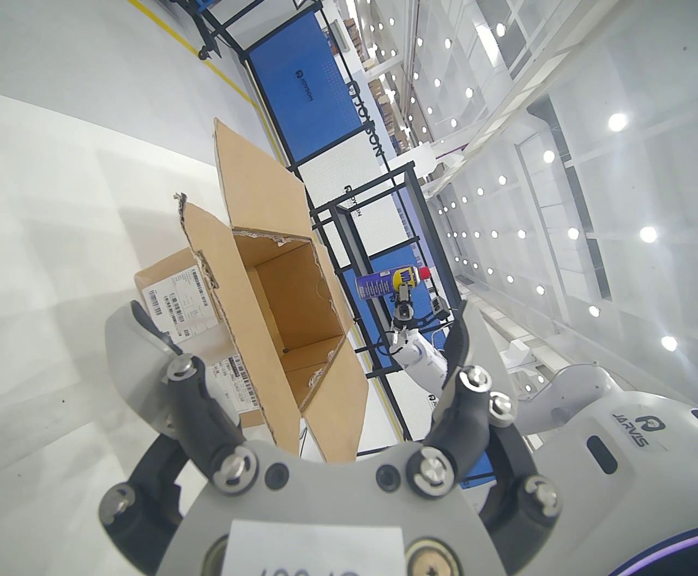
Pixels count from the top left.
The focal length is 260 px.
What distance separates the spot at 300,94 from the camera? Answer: About 3.04 m.
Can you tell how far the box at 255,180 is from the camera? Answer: About 0.35 m.
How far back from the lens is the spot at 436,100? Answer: About 5.24 m.
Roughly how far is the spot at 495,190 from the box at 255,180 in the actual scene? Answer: About 6.26 m.
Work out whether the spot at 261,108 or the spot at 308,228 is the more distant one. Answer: The spot at 261,108.
